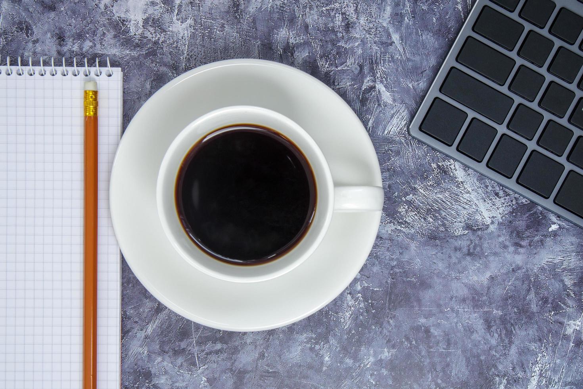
* **3D distance between the white saucer at pixel x=149, y=227 and the black coffee at pixel x=245, y=194 (inches):** 2
* **3D distance between the black keyboard key at pixel x=477, y=95 and the cup handle at pixel x=358, y=198 (inches):** 5
* **the white coffee cup span across (inches):** 4
* **width of the black coffee (inches):** 3
* **object width the white saucer (inches):** 5
